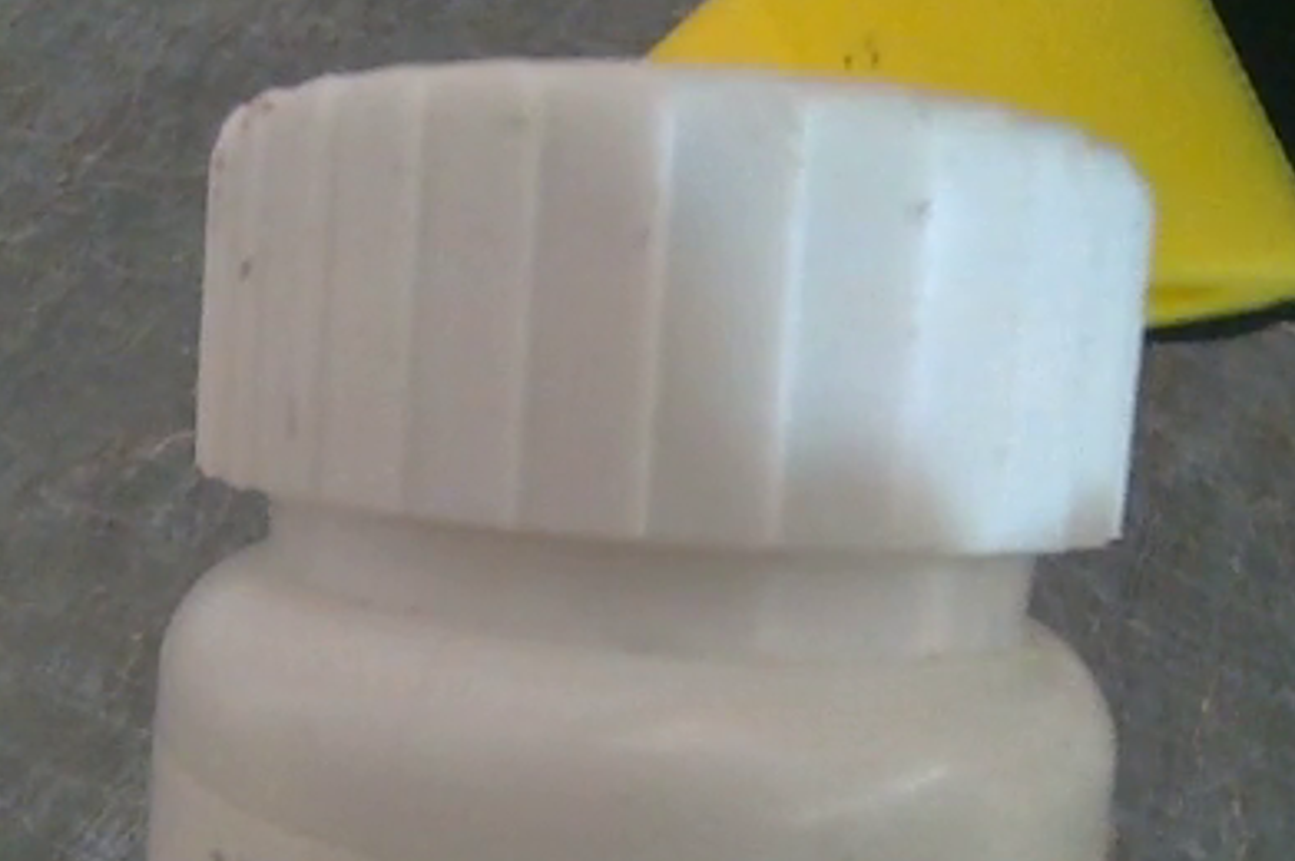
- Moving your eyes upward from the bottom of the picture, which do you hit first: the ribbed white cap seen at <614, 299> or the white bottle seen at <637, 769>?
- The white bottle.
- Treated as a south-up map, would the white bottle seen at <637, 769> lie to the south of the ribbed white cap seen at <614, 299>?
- No.
